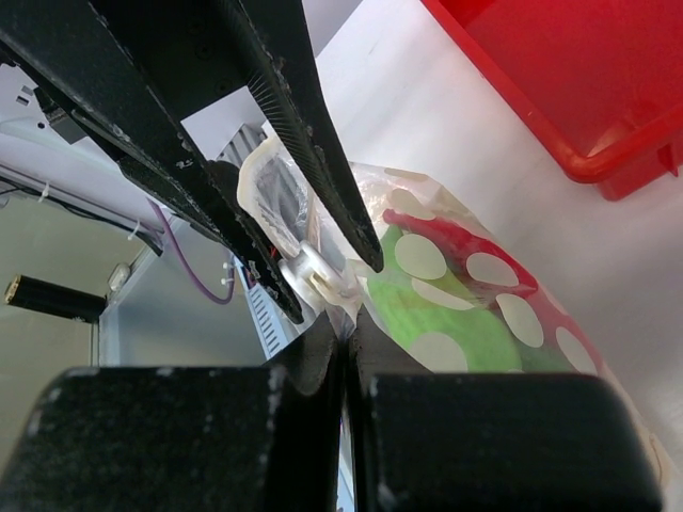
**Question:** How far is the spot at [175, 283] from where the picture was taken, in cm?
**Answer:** Somewhere near 74.3 centimeters.

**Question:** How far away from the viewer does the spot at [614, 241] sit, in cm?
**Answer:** 30.6 centimeters or so.

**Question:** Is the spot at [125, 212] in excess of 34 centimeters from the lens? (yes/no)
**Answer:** yes

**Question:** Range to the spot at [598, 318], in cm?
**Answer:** The spot at [598, 318] sits about 29.5 centimeters away.

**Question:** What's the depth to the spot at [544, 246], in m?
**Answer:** The spot at [544, 246] sits about 0.339 meters away.

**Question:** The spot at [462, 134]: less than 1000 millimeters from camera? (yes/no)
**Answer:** yes

